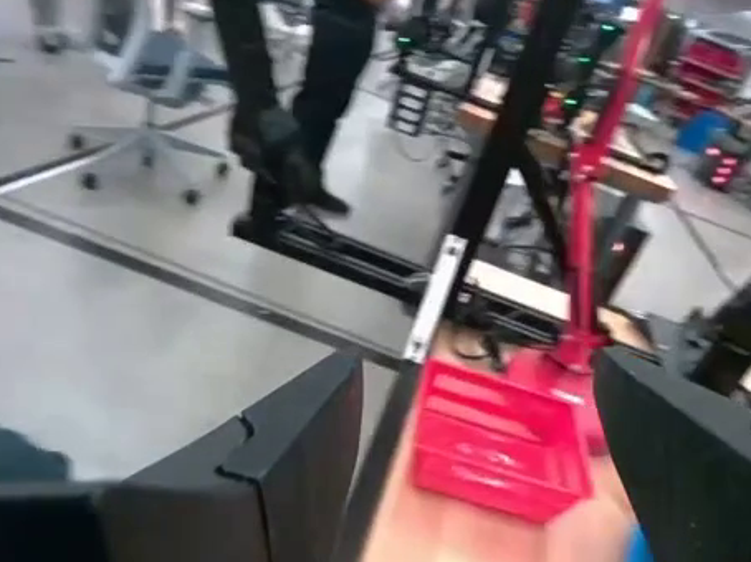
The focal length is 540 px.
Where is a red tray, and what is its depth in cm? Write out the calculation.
Pixel: (498, 448)
Edge pixels: (417, 419), (588, 471)
Size in pixels = sqrt((588 - 417)**2 + (471 - 419)**2) = 179 px
Physical size ~ 15.7 cm
Depth = focal length * physical size / size in pixels = 540 * 15.7 / 179 = 47.4 cm
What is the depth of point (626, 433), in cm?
9.2
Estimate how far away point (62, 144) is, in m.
2.394
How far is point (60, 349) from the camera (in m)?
1.487
